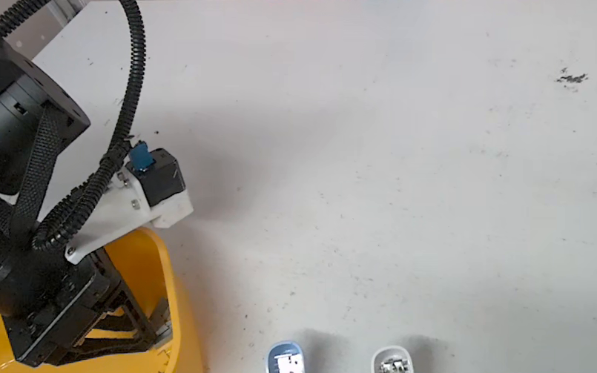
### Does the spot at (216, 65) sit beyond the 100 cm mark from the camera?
no

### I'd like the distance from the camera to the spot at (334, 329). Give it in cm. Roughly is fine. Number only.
39

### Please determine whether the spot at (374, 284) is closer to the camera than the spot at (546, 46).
yes

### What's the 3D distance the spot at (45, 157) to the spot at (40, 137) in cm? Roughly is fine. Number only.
1

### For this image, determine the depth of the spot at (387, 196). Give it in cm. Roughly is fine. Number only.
45

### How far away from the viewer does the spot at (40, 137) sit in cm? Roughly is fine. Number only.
30

